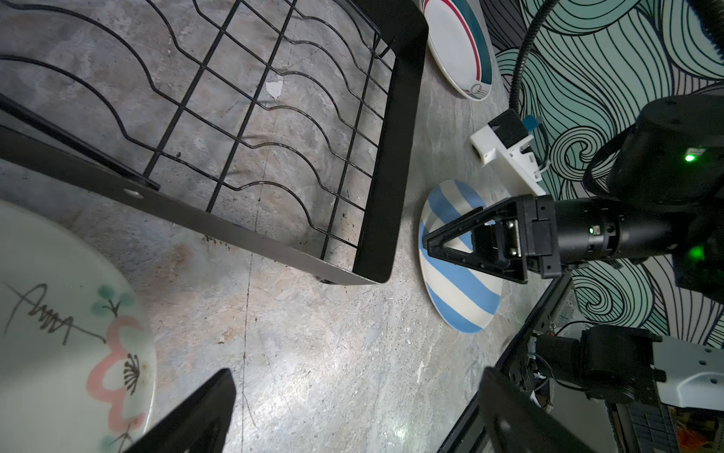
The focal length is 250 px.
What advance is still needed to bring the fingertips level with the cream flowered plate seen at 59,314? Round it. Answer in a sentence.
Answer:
Along where the gripper points, the separation between its tips and the cream flowered plate seen at 59,314 is 4 centimetres.
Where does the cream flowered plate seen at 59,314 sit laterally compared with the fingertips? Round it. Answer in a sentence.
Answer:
To be in line with the cream flowered plate seen at 59,314, the fingertips should slide 16 centimetres to the left.
